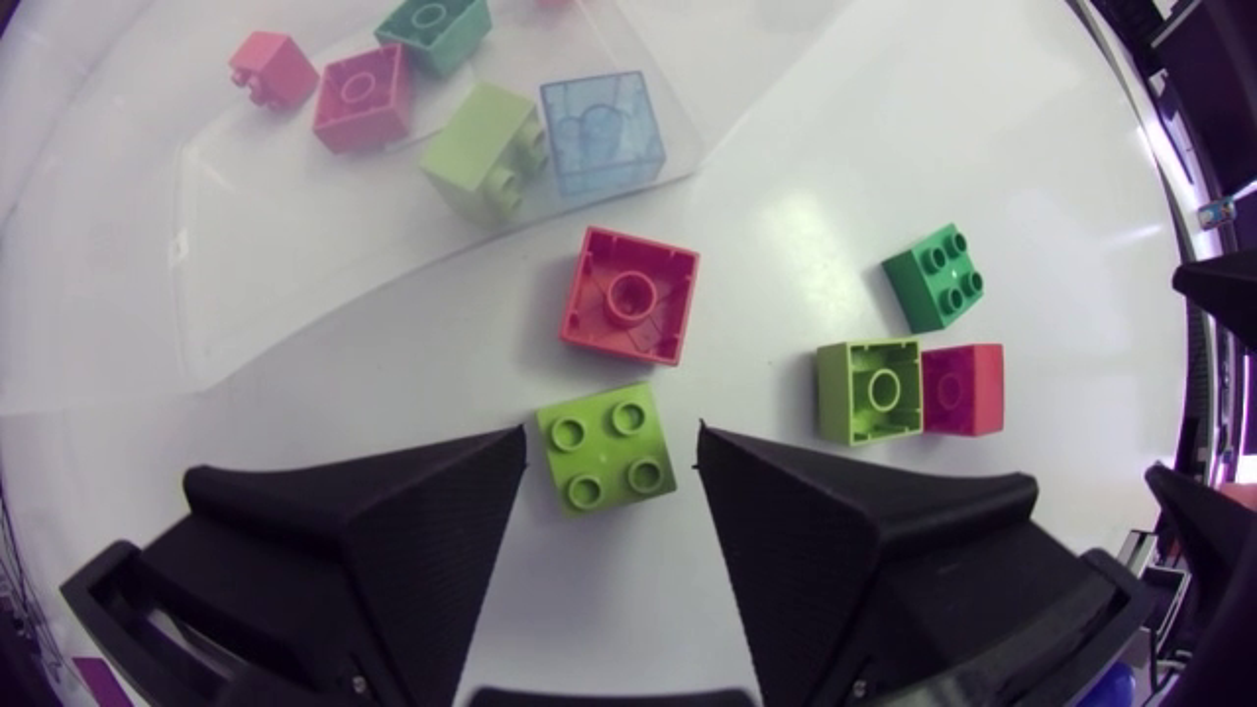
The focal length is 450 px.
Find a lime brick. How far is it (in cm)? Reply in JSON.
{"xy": [609, 460], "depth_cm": 11.4}
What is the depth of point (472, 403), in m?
0.13
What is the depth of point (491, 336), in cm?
13.6
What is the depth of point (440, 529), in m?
0.06
